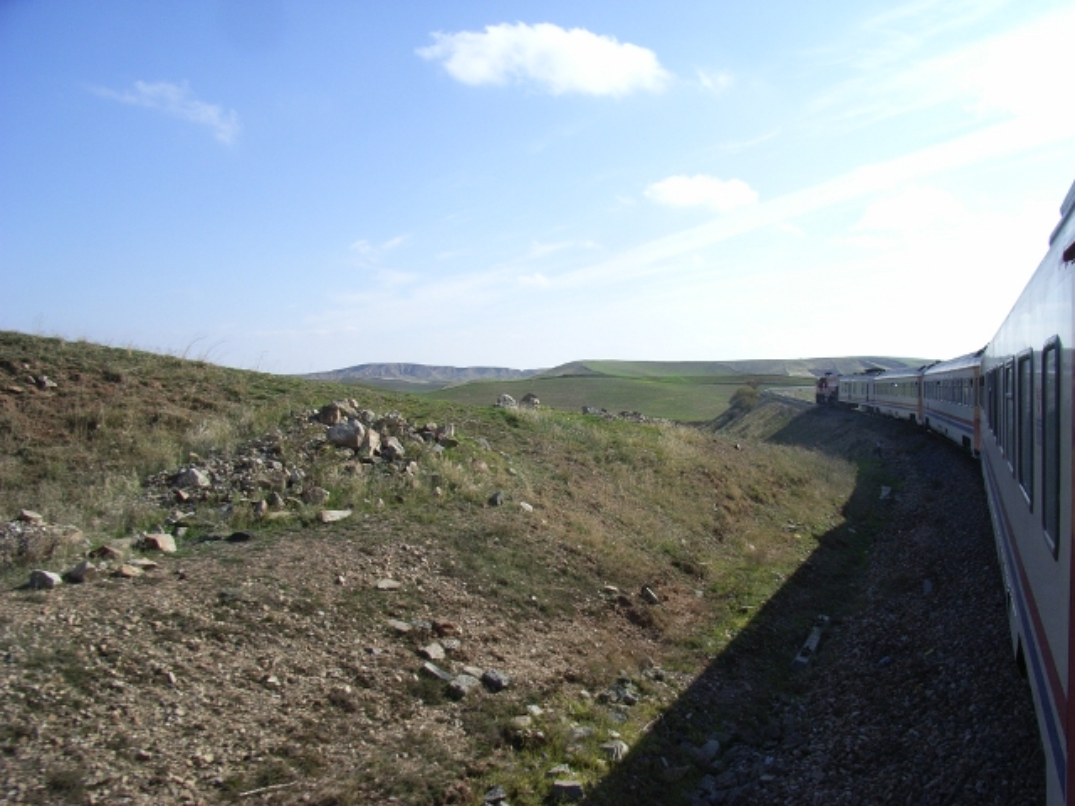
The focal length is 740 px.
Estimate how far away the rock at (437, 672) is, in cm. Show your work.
Edges: (422, 664), (452, 680)
True span: about 30.0 cm
Apparent span = sqrt((452 - 422)^2 + (680 - 664)^2) = 34 px
Distance = focal length * true span / apparent span = 740 * 30.0 / 34 = 652.9 cm
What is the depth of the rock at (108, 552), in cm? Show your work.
Edges: (90, 551), (122, 558)
True span: about 32.1 cm
Apparent span = sqrt((122 - 90)^2 + (558 - 551)^2) = 33 px
Distance = focal length * true span / apparent span = 740 * 32.1 / 33 = 719.8 cm
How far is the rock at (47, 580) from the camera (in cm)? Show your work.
Edges: (29, 578), (62, 583)
True span: about 29.6 cm
Apparent span = sqrt((62 - 29)^2 + (583 - 578)^2) = 33 px
Distance = focal length * true span / apparent span = 740 * 29.6 / 33 = 663.8 cm
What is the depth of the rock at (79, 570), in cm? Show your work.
Edges: (67, 582), (94, 564)
True span: about 29.6 cm
Apparent span = sqrt((94 - 67)^2 + (582 - 564)^2) = 32 px
Distance = focal length * true span / apparent span = 740 * 29.6 / 32 = 684.5 cm
